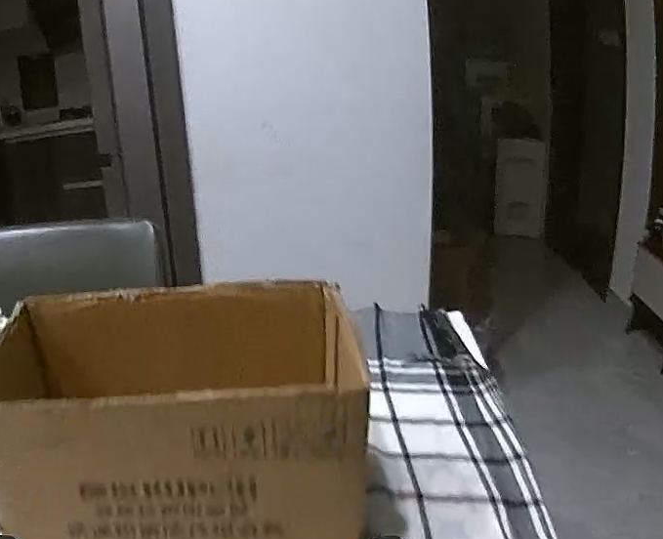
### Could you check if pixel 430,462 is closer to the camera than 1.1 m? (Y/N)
Y.

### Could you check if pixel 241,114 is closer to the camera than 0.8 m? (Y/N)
N.

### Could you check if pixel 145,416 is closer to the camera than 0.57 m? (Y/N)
Y.

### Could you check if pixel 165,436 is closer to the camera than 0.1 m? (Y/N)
N.

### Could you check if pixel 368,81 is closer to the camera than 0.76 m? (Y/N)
N.

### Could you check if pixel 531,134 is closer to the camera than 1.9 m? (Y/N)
N.

